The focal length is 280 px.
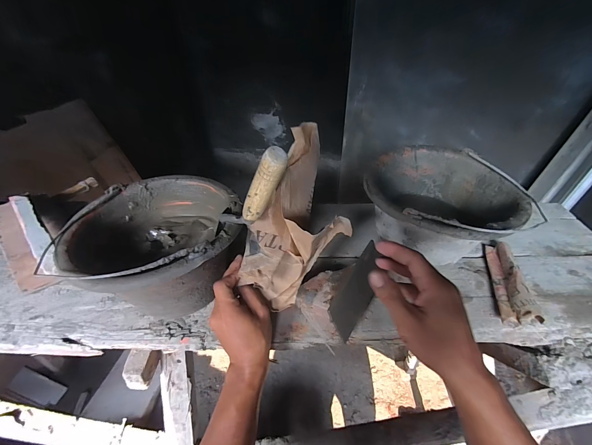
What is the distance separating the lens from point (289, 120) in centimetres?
281.5

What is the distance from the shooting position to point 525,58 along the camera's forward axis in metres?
1.01

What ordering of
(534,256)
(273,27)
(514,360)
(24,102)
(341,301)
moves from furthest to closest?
(273,27) > (24,102) > (534,256) > (514,360) > (341,301)

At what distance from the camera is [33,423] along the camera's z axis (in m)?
0.55

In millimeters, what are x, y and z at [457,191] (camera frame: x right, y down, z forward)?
(327, -62, 576)

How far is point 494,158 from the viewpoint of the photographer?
3.827ft

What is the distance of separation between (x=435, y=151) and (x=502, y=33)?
82.0cm

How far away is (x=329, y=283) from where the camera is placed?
0.46 metres

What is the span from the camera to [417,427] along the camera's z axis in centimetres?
48.7

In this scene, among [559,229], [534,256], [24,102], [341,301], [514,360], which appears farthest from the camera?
[24,102]

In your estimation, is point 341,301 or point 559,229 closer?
point 341,301

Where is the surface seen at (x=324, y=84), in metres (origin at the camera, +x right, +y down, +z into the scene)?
(0.260, -1.270, 2.616)

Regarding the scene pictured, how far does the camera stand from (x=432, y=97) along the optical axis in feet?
3.68

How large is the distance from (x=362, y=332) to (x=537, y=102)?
45.39 inches

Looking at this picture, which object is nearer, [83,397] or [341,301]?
[341,301]

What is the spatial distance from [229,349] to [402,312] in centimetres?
23.8

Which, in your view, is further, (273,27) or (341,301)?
(273,27)

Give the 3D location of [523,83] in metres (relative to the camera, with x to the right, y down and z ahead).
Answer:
(0.839, -0.514, 1.046)

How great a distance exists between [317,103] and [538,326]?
2.62 metres

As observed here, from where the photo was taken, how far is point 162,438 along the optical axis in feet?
2.02

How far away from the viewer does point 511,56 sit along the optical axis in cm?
102.7

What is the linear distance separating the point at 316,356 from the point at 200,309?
4.462 ft

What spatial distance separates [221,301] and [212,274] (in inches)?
3.29
